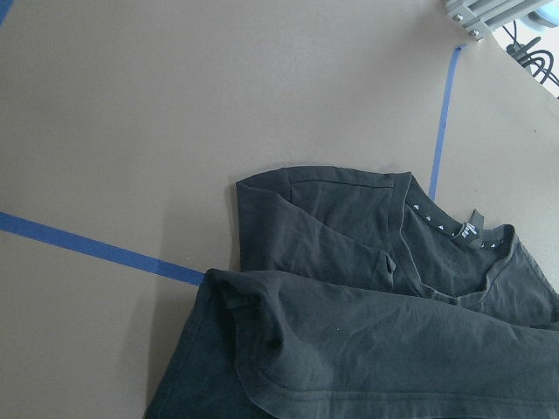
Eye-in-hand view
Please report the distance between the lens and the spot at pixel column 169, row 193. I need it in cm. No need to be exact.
about 29 cm
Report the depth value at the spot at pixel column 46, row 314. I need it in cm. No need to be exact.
about 24 cm
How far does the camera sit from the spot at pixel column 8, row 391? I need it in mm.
about 229 mm
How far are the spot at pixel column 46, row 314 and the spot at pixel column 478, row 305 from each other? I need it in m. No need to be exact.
about 0.41 m
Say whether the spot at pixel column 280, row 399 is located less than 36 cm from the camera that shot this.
yes
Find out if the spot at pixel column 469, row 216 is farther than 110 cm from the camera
no
